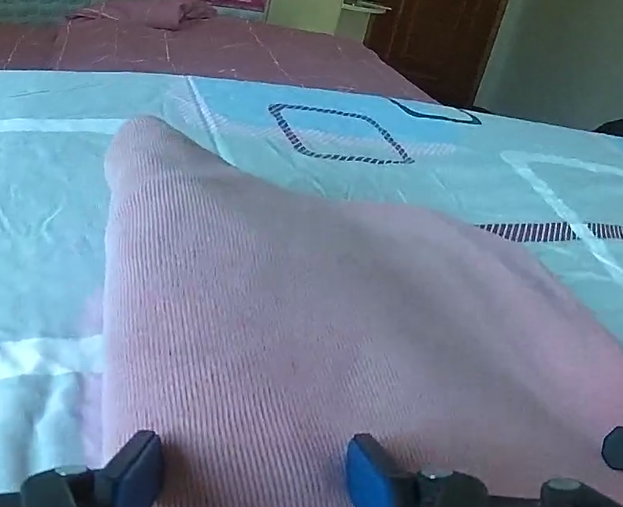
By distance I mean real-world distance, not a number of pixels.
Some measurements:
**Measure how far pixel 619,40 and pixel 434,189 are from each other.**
276.1 cm

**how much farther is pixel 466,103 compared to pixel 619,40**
99.9 cm

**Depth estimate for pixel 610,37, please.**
260.3 cm

